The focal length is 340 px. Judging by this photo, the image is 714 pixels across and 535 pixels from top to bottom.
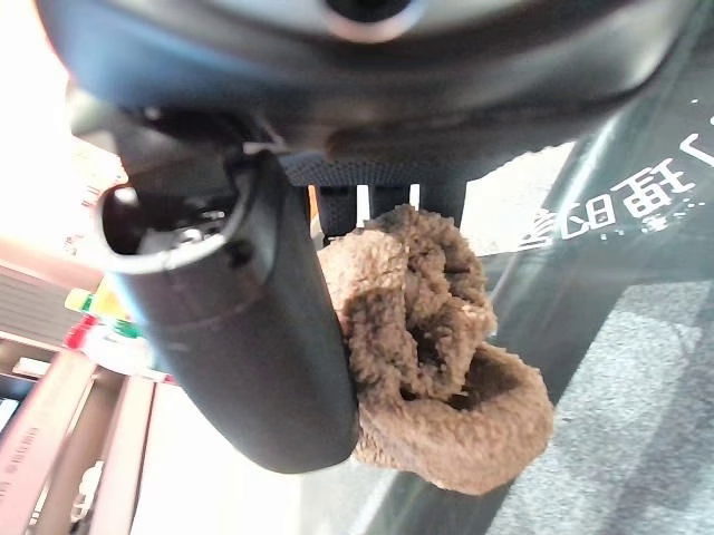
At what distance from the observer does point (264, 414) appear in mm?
71

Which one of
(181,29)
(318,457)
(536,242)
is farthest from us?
(536,242)

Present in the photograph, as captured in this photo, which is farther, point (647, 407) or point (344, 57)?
point (647, 407)

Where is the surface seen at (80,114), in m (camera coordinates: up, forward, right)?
(0.024, 0.048, -0.040)

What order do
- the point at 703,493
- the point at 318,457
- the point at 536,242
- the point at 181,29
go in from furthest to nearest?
the point at 536,242, the point at 703,493, the point at 318,457, the point at 181,29

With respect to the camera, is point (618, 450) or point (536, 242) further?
point (536, 242)

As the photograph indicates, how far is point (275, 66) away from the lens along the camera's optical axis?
0.155 ft

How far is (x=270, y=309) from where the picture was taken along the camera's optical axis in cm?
5.9

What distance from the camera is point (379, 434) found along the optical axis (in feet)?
0.248

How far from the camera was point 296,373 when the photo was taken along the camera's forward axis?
0.069 meters

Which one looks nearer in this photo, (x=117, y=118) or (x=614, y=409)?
(x=117, y=118)

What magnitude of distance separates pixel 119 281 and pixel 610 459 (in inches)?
8.27

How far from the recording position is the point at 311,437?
7.5 cm

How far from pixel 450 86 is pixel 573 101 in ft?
0.066

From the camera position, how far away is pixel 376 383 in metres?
0.073

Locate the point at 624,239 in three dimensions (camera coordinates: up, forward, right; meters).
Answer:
(0.021, 0.181, 0.144)

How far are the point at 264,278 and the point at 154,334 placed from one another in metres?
0.023

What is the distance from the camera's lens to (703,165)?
0.536ft

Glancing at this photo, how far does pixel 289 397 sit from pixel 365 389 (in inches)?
0.64

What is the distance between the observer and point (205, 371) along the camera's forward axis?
6.3 centimetres

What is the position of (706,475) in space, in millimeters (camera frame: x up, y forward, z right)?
(-82, 135, 144)

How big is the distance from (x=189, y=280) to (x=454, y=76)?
5.0 cm

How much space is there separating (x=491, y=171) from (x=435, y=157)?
15 mm
